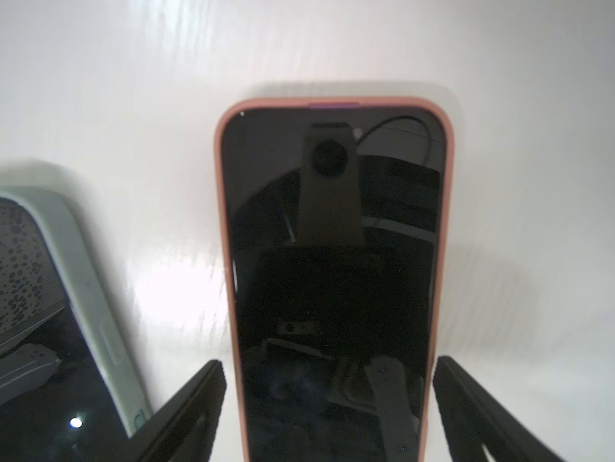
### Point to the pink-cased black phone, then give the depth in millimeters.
(333, 239), 87 mm

